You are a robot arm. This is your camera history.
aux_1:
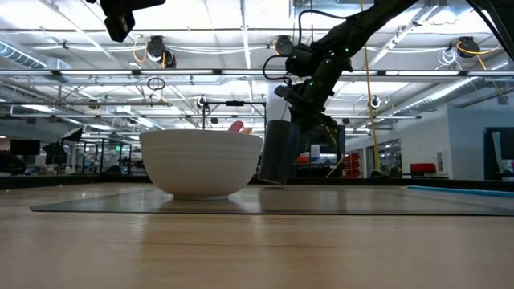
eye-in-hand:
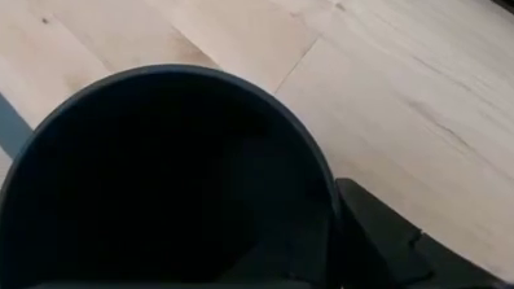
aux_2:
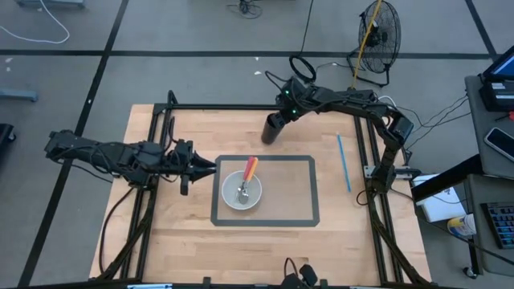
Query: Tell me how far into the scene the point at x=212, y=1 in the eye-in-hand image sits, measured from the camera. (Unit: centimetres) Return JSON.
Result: {"value_cm": 24.8}
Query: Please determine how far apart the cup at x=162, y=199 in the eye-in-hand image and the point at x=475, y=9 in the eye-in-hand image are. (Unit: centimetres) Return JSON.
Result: {"value_cm": 17.3}
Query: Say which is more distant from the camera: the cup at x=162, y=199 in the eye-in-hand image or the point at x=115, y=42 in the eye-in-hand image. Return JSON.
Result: {"value": "point at x=115, y=42 in the eye-in-hand image"}
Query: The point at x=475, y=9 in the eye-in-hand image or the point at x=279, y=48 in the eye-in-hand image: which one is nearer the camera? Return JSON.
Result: {"value": "point at x=475, y=9 in the eye-in-hand image"}
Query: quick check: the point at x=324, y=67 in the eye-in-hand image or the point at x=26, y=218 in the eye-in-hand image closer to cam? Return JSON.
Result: {"value": "point at x=26, y=218 in the eye-in-hand image"}
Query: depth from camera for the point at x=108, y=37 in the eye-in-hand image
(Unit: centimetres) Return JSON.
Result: {"value_cm": 27.3}
